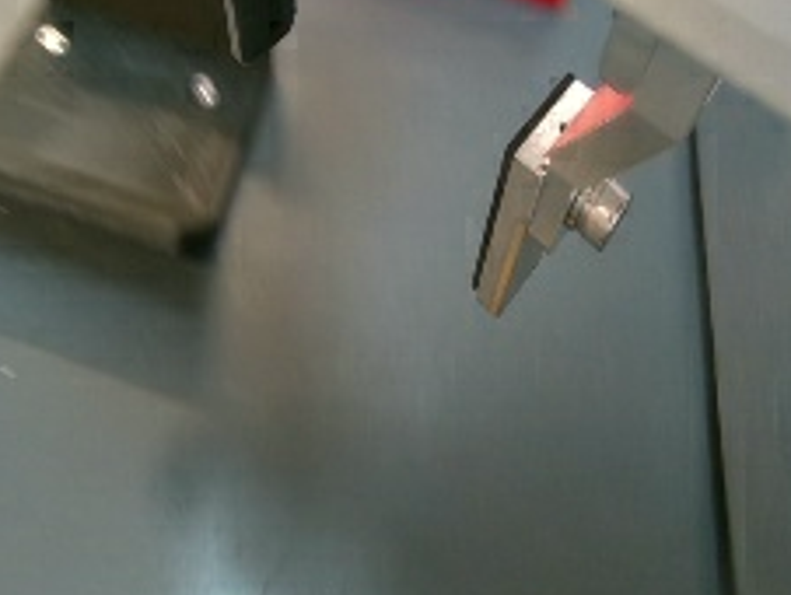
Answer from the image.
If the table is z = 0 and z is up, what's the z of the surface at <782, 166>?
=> about 0.030 m
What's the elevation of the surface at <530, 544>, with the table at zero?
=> about 0.000 m
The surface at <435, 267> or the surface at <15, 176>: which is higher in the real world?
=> the surface at <15, 176>
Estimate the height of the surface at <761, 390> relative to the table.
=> about 0.018 m
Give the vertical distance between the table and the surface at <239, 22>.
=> about 0.086 m
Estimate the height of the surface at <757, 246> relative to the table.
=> about 0.021 m
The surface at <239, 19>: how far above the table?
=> about 0.086 m
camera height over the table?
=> about 0.195 m
